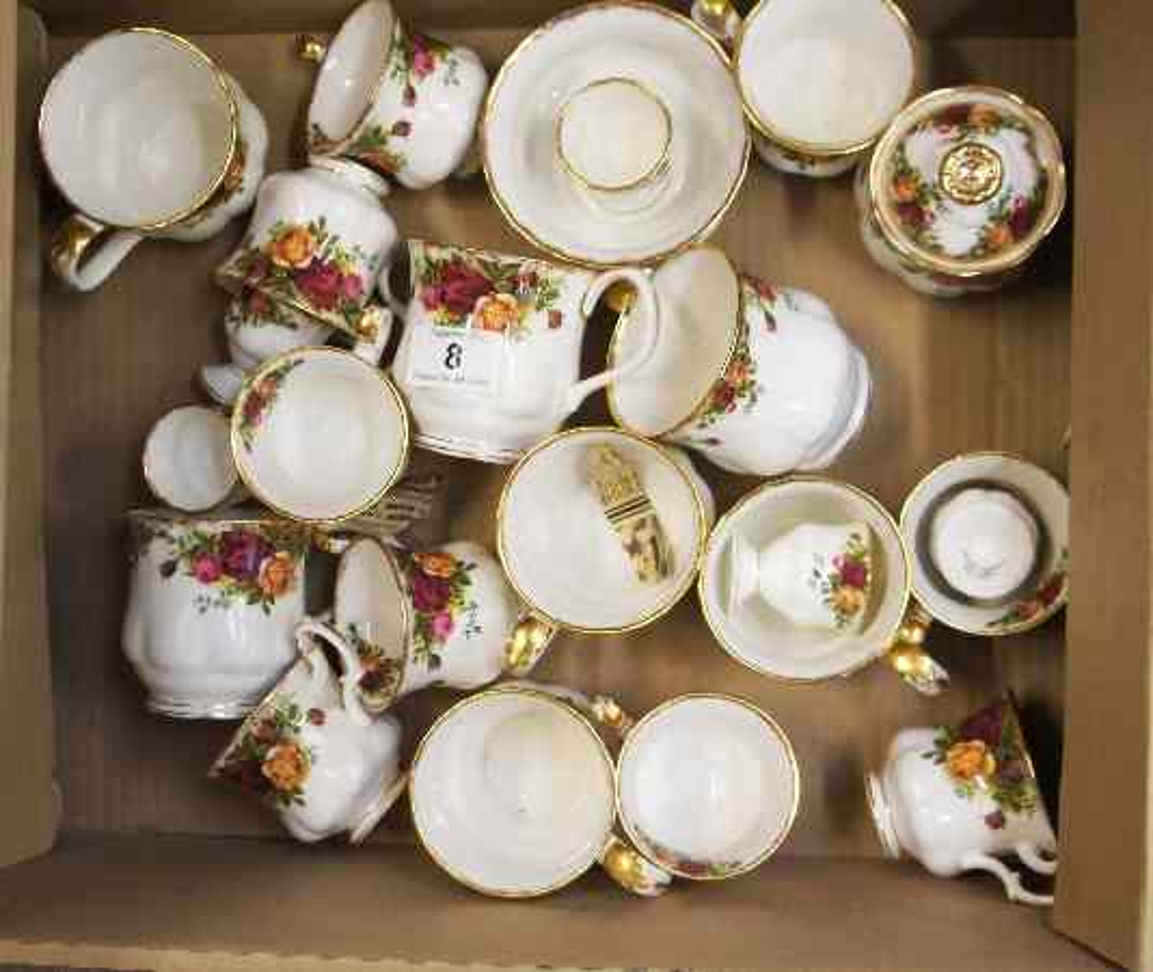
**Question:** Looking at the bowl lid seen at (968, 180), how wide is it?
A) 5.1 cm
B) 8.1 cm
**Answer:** B)

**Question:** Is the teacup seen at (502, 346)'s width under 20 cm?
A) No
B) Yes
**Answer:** B)

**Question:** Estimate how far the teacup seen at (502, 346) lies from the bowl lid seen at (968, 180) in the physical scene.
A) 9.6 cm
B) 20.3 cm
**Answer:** B)

